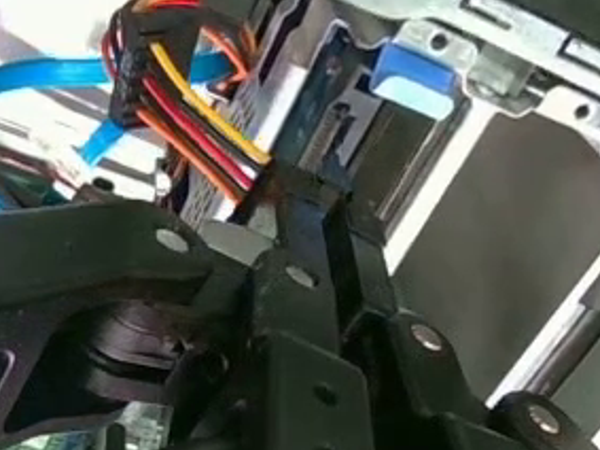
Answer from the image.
- depth of the spot at <162, 88>: 16.7 centimeters
- the spot at <30, 266> / the spot at <162, 88> distance: 8.1 centimeters
- closer to camera (the spot at <526, 151> vs the spot at <490, 423>): the spot at <490, 423>
- direct distance the spot at <172, 338>–the spot at <490, 423>: 4.8 centimeters
- the spot at <172, 338> distance from viewpoint: 11.2 centimeters
- the spot at <274, 281> distance to camera: 12.3 centimeters
